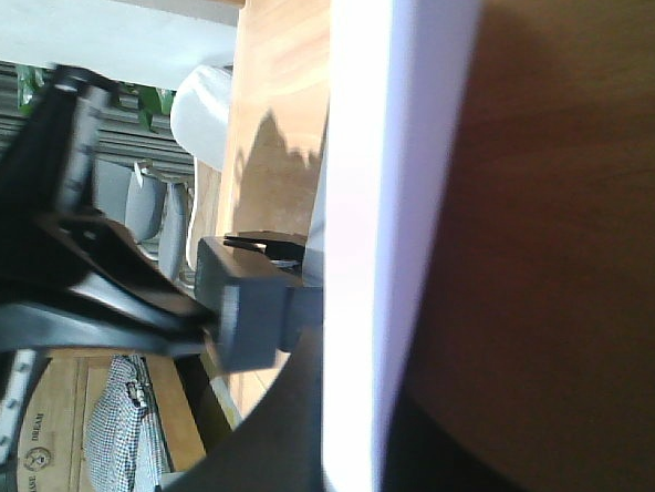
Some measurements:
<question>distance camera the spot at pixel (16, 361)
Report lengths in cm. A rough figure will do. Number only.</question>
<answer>22</answer>
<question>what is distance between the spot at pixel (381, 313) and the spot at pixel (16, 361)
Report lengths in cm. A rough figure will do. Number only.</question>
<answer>21</answer>
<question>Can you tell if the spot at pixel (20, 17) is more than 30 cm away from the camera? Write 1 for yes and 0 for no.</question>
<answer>1</answer>
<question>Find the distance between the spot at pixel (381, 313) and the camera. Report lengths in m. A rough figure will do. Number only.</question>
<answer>0.06</answer>
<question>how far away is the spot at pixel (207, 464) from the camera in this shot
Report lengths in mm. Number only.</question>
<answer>69</answer>
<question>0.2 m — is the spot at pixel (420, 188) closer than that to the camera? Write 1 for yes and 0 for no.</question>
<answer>1</answer>
